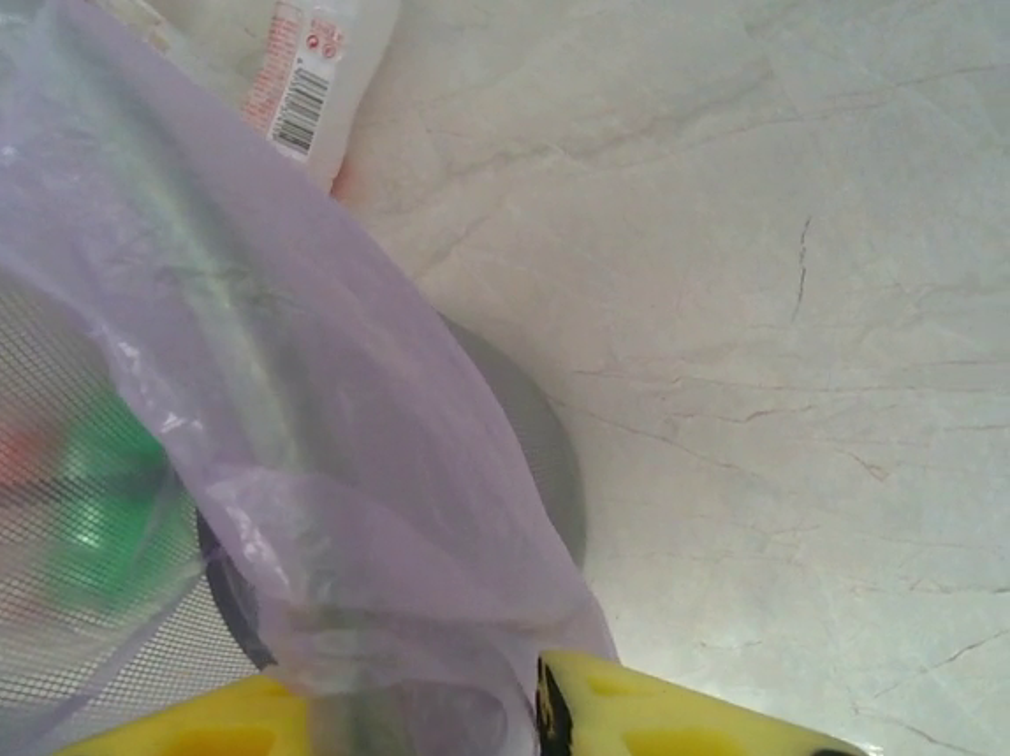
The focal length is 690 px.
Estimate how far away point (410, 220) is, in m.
0.362
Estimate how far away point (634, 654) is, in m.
0.323
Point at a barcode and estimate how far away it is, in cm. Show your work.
Pixel: (300, 115)
Endpoints: (290, 147), (314, 74)
Apparent span = sqrt((314 - 290)^2 + (147 - 74)^2) = 77 px
Real span: about 3.5 cm
Depth = focal length * real span / apparent span = 690 * 3.5 / 77 = 31.4 cm
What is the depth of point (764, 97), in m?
0.303
